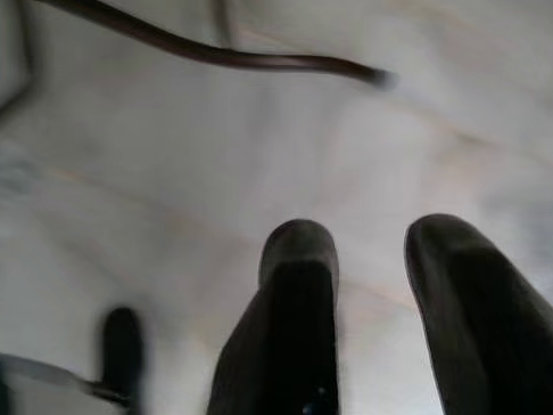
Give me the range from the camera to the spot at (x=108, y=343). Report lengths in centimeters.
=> About 65.1 cm.
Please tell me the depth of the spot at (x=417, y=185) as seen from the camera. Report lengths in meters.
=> I'd say 0.636 m.
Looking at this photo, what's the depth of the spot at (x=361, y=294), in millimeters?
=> Around 629 mm.
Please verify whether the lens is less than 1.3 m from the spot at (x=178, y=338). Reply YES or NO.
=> YES
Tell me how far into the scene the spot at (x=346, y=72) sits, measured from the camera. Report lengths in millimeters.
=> About 701 mm from the camera.
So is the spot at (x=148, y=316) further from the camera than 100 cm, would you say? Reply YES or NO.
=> NO
